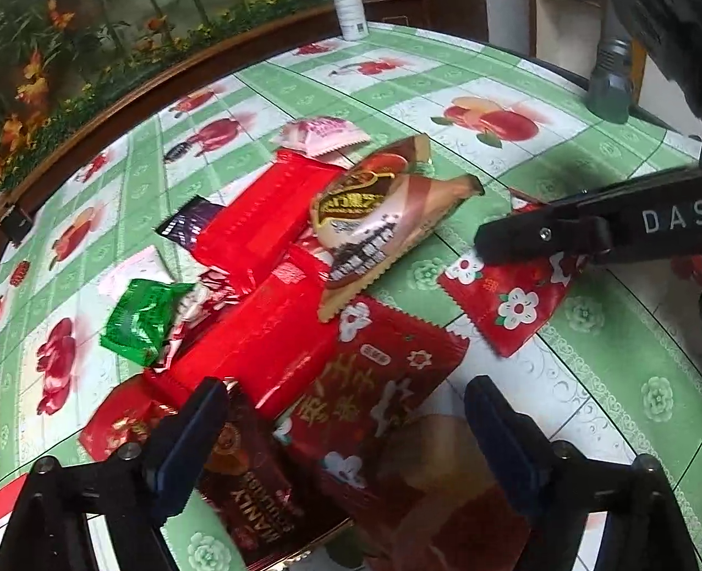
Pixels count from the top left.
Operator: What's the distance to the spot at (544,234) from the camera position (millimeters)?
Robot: About 113 mm
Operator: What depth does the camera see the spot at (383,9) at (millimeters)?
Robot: About 1014 mm
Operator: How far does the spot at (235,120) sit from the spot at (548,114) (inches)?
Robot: About 12.9 in
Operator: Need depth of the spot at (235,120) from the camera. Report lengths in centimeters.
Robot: About 34.1 cm
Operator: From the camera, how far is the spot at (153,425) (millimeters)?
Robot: About 118 mm
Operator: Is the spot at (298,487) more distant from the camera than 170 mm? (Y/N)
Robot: N
